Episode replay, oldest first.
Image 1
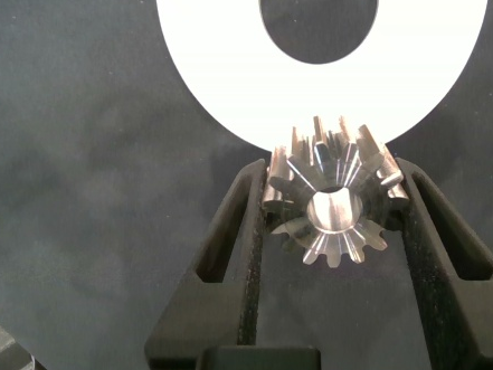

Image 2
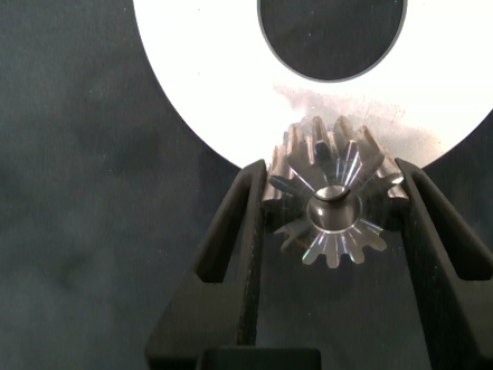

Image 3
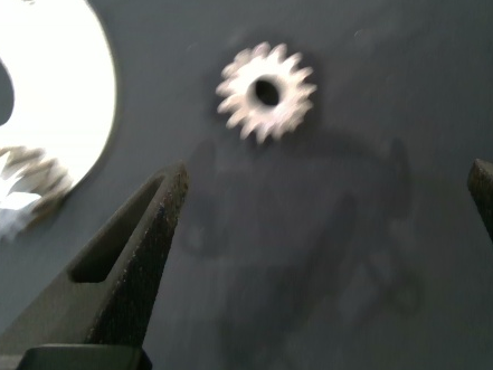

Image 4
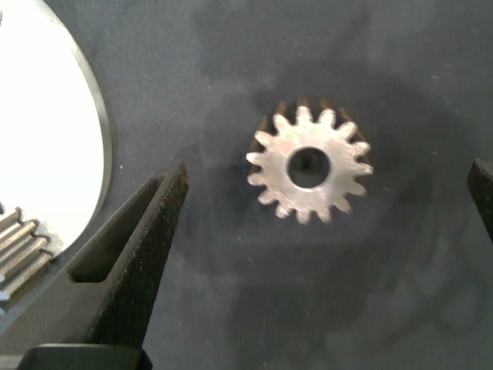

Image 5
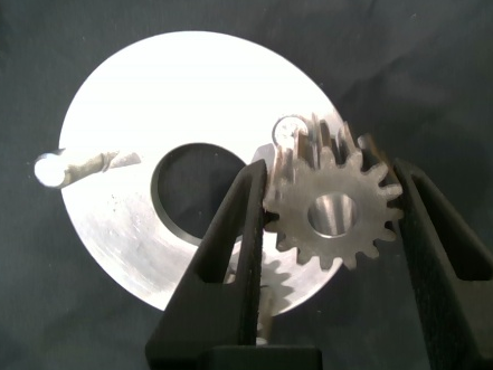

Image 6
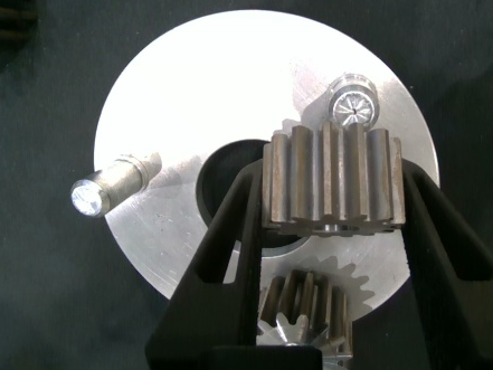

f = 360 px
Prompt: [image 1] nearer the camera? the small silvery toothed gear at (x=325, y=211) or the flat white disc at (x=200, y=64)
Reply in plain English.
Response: The small silvery toothed gear is the nearer one.

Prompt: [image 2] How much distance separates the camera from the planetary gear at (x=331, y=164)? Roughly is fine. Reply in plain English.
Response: 4 inches from the camera.

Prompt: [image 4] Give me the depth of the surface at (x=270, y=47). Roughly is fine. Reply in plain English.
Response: Looks like 5 inches.

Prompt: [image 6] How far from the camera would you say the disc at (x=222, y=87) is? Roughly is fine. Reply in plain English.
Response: It's 5 inches away.

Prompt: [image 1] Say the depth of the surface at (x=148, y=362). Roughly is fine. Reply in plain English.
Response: It's about 3 inches away.

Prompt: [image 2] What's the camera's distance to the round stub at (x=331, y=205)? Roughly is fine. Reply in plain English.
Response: About 4 inches from the camera.

